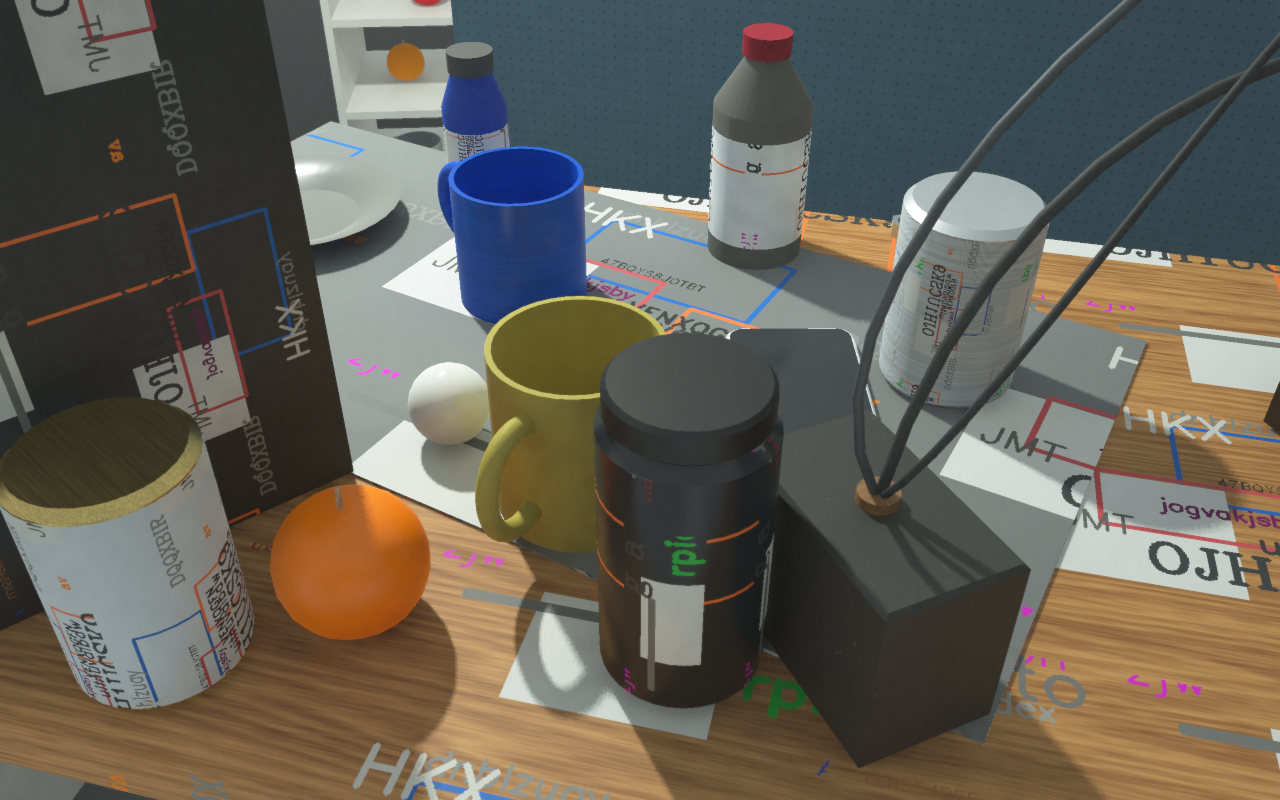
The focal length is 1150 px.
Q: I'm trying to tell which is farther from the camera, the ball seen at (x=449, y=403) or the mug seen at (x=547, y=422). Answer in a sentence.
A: I'd go with the ball.
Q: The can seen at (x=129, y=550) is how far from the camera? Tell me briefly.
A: Looks like 42.0 cm.
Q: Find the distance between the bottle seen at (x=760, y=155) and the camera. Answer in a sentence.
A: I'd estimate 70.5 cm.
